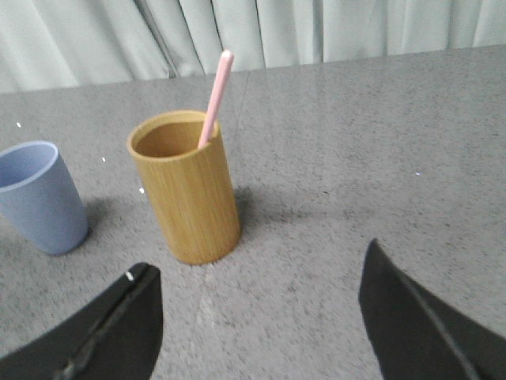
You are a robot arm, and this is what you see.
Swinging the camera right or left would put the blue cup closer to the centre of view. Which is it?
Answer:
left
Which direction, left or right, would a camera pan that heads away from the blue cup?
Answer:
right
